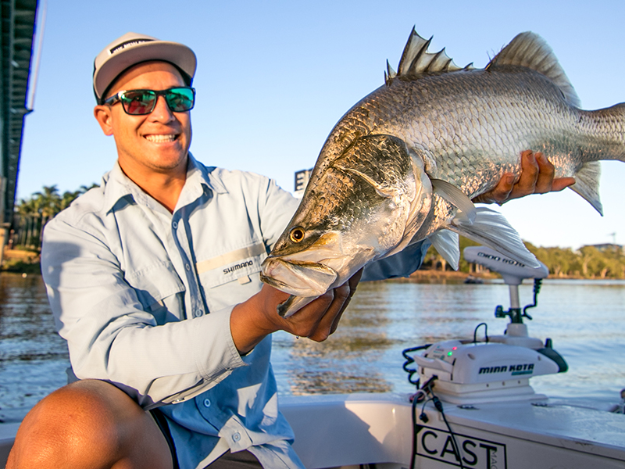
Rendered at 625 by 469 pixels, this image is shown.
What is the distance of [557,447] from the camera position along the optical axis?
8.78 feet

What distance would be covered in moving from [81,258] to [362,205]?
1.38m

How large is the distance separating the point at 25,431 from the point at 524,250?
1768 mm

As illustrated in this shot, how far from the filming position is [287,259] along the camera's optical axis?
1.39 metres

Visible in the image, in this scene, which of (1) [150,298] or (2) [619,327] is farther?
(2) [619,327]

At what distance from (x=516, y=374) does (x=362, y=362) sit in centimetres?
971

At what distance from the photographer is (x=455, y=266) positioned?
2000 millimetres

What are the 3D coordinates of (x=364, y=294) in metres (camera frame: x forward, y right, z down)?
(44.71, 4.45, 5.13)

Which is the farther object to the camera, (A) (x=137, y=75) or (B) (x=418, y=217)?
(A) (x=137, y=75)

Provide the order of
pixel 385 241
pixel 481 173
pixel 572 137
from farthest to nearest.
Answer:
pixel 572 137 → pixel 481 173 → pixel 385 241

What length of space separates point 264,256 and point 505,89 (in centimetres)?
140

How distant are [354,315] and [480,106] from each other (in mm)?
24618

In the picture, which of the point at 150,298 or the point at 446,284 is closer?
the point at 150,298

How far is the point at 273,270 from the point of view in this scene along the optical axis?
1.36m

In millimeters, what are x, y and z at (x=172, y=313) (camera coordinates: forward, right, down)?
(2390, -645, 364)

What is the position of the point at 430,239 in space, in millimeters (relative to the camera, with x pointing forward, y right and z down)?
(1857, 419, 18)

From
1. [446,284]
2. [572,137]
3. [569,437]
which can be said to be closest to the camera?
[572,137]

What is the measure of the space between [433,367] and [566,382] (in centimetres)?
949

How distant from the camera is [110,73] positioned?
2.63 m

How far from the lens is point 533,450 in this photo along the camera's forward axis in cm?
276

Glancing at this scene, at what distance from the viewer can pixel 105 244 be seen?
7.89 ft

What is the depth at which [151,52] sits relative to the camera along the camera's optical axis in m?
2.65

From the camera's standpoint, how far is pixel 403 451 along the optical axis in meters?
3.44
